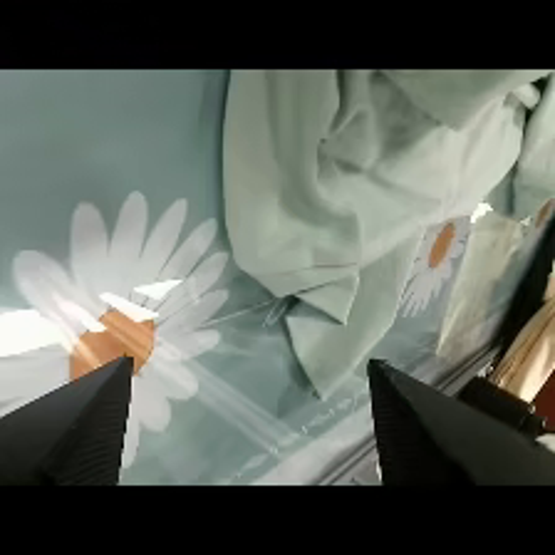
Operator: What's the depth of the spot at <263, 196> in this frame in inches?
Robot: approx. 10.1 in
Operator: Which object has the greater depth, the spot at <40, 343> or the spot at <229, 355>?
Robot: the spot at <229, 355>
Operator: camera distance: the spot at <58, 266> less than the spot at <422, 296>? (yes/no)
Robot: yes
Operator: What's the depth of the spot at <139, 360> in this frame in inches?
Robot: approx. 9.2 in
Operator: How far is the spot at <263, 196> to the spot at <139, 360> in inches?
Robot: approx. 3.4 in
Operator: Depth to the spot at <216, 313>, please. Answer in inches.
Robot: approx. 10.3 in
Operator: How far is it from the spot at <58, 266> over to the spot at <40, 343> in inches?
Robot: approx. 1.1 in
